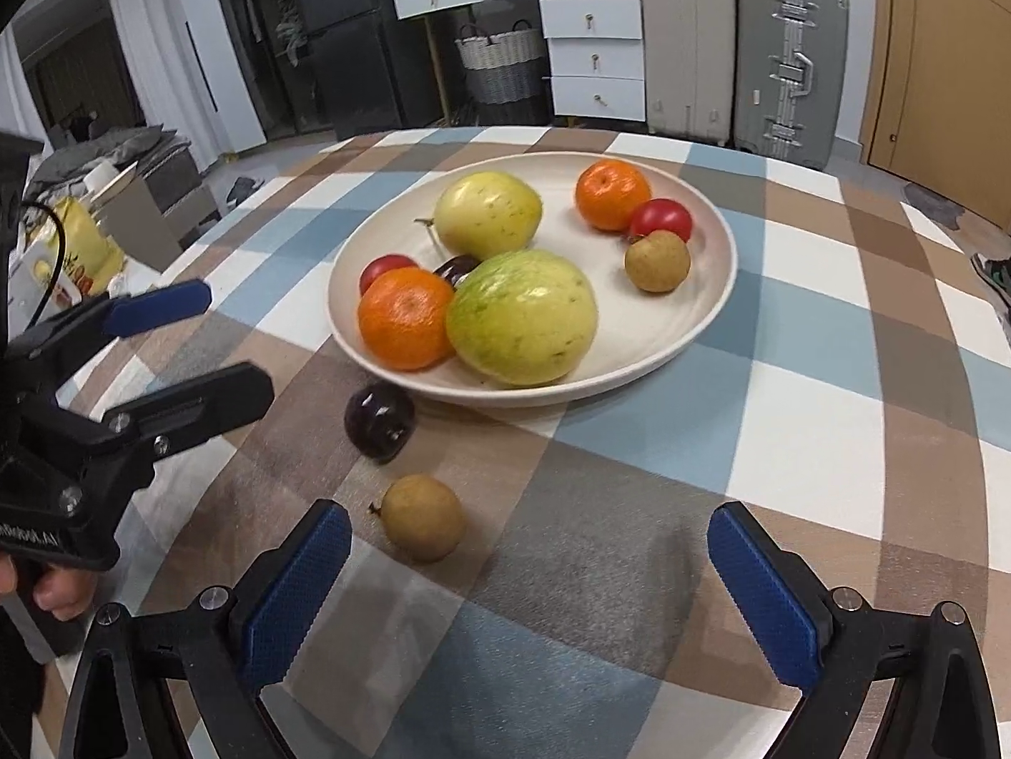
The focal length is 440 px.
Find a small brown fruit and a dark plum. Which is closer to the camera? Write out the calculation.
Small brown fruit: pixel (424, 518), depth: about 13.7 cm
Dark plum: pixel (380, 421), depth: about 16.6 cm
Depths: 13.7 < 16.6
Closer: small brown fruit
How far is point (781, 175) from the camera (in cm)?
30.8
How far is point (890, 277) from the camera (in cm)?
21.4
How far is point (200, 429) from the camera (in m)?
0.098
